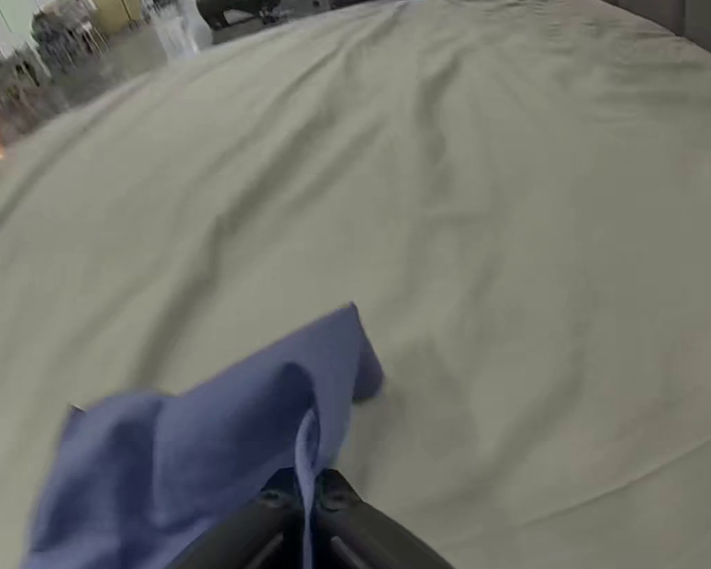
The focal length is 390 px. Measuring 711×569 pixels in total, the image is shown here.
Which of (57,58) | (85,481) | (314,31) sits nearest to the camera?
(85,481)

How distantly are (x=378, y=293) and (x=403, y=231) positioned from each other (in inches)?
1.62

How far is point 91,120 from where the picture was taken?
48.7 cm

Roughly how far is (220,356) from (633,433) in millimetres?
176

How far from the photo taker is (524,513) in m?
0.111

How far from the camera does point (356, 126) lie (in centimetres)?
28.3

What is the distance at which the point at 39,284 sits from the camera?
23.5 centimetres

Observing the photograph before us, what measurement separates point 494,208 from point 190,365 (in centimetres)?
17.4

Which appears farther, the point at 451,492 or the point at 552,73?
the point at 552,73

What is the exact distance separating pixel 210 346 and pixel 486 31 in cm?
47.5

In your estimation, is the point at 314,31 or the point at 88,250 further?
the point at 314,31

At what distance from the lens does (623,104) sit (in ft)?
0.871

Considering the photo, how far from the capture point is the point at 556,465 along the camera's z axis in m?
0.119

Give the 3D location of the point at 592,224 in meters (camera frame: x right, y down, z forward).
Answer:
(0.127, -0.033, 0.186)

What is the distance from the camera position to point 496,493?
118 millimetres

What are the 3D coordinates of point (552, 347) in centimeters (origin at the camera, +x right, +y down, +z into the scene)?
(8.1, 2.4, 14.8)

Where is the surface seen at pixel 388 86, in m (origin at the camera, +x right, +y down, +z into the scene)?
(0.033, -0.176, 0.325)

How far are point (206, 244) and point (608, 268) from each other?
0.219 m

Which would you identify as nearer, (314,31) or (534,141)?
(534,141)

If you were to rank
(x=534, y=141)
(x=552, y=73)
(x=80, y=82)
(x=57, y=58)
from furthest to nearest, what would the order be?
(x=57, y=58) → (x=80, y=82) → (x=552, y=73) → (x=534, y=141)

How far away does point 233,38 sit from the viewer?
8.811 feet

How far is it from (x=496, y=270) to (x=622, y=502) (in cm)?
11.2

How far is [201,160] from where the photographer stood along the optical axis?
0.295 meters
